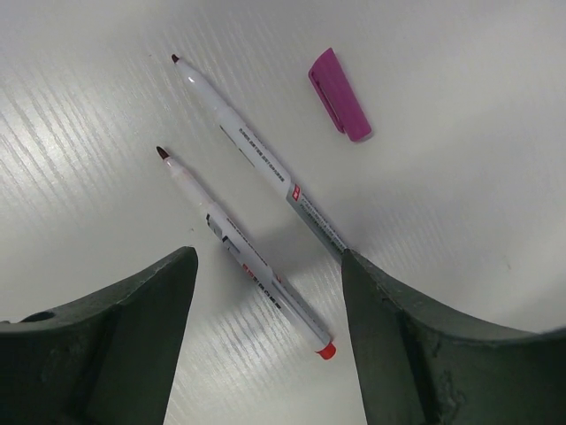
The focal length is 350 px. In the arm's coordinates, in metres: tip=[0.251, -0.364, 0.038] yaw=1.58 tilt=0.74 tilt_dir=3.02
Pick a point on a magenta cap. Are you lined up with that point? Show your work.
Magenta cap: pixel (340, 95)
Spot straight below the gripper: (279, 245)
Offset right in the image ≈ 0.027 m
Offset up in the image ≈ 0.071 m
Image right, in the arm's axes = (cos(yaw), sin(yaw)) = (cos(1.58), sin(1.58)) = (-0.009, 1.000)
Image up, in the arm's axes = (-sin(yaw), cos(yaw)) = (-1.000, -0.009)
Move = offset right × image right + offset up × image up = 0.027 × (-0.009, 1.000) + 0.071 × (-1.000, -0.009) = (-0.071, 0.026) m
Goal = tip + move = (0.251, -0.364) + (-0.071, 0.026) = (0.180, -0.338) m
Distance to move = √((-0.071)² + 0.026²) = 0.076 m
Lined up (within 0.02 m)? 0.076 ≥ 0.02, so no
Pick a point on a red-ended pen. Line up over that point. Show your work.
Red-ended pen: pixel (243, 257)
Spot straight below the gripper: (279, 245)
Offset right in the image ≈ -0.018 m
Offset up in the image ≈ -0.005 m
Image right, in the arm's axes = (cos(yaw), sin(yaw)) = (cos(1.58), sin(1.58)) = (-0.009, 1.000)
Image up, in the arm's axes = (-sin(yaw), cos(yaw)) = (-1.000, -0.009)
Move = offset right × image right + offset up × image up = -0.018 × (-0.009, 1.000) + (-0.005) × (-1.000, -0.009) = (0.005, -0.018) m
Goal = tip + move = (0.251, -0.364) + (0.005, -0.018) = (0.256, -0.382) m
Distance to move = √(0.005² + (-0.018)²) = 0.019 m
Lined up to begin with (within 0.02 m)? 0.019 < 0.02, so yes
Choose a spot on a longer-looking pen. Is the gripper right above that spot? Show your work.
Longer-looking pen: pixel (256, 150)
Spot straight below the gripper: (279, 245)
Offset right in the image ≈ -0.011 m
Offset up in the image ≈ 0.046 m
Image right, in the arm's axes = (cos(yaw), sin(yaw)) = (cos(1.58), sin(1.58)) = (-0.009, 1.000)
Image up, in the arm's axes = (-sin(yaw), cos(yaw)) = (-1.000, -0.009)
Move = offset right × image right + offset up × image up = -0.011 × (-0.009, 1.000) + 0.046 × (-1.000, -0.009) = (-0.046, -0.011) m
Goal = tip + move = (0.251, -0.364) + (-0.046, -0.011) = (0.205, -0.375) m
Distance to move = √((-0.046)² + (-0.011)²) = 0.047 m
Lined up (within 0.02 m)? 0.047 ≥ 0.02, so no
